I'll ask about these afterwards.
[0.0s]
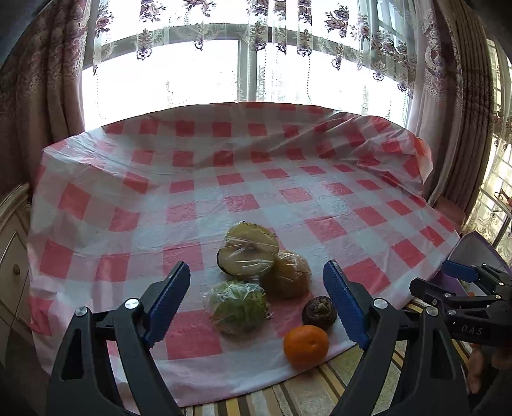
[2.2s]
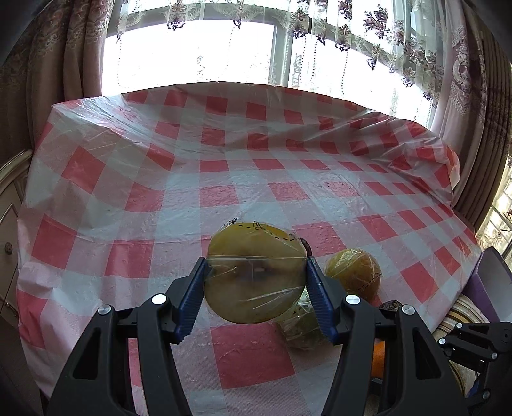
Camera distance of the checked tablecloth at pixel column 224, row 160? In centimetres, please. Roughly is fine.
40 centimeters
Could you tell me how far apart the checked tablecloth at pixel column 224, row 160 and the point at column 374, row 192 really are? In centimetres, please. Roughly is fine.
32 centimeters
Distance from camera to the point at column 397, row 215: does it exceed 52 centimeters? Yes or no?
No
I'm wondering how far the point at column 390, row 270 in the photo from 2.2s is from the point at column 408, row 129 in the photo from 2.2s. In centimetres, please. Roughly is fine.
50 centimeters
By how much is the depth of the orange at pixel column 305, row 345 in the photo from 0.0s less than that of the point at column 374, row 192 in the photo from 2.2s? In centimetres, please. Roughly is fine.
22 centimeters
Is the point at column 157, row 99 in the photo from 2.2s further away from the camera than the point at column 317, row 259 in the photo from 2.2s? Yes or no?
Yes
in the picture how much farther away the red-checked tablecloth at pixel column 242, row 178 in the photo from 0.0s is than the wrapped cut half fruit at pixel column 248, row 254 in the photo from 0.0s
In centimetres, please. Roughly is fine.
25 centimeters
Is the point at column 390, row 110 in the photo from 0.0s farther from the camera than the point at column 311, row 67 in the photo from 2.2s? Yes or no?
Yes
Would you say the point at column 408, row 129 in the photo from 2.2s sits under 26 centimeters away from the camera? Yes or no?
No
